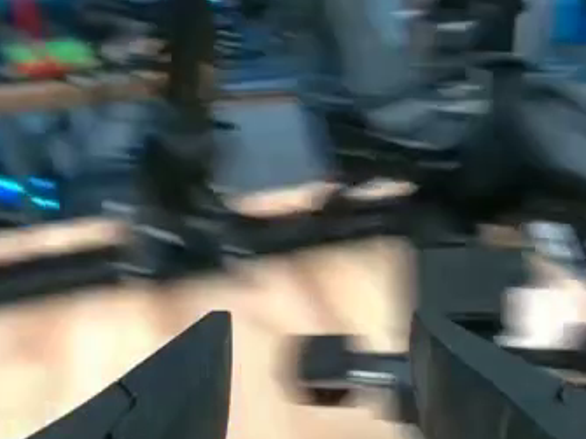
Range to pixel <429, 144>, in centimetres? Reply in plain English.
In camera coordinates, pixel <429, 144> has a depth of 35.6 centimetres.

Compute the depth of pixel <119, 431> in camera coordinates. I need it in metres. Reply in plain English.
Measured from the camera, pixel <119, 431> is 0.060 metres away.

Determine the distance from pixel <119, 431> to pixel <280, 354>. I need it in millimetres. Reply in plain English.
The distance separating pixel <119, 431> and pixel <280, 354> is roughly 418 millimetres.

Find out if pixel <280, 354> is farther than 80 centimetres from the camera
No.

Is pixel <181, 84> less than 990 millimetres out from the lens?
Yes.

